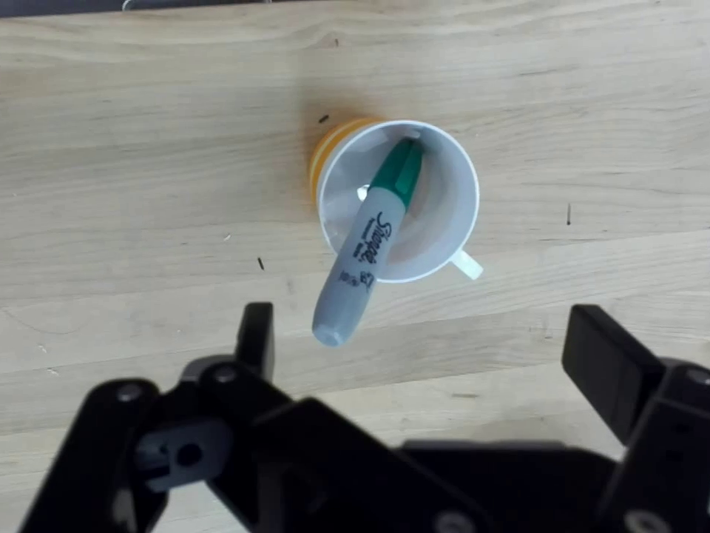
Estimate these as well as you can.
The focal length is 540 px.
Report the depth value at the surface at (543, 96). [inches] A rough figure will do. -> Around 13 in.
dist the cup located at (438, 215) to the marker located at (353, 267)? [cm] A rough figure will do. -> My estimate is 7 cm.
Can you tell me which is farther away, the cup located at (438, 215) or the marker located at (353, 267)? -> I'd go with the cup.
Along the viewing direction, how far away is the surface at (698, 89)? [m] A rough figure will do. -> 0.34 m or so.
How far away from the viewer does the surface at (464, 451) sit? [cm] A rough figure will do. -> 10 cm, roughly.
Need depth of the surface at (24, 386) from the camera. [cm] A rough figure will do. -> Around 32 cm.
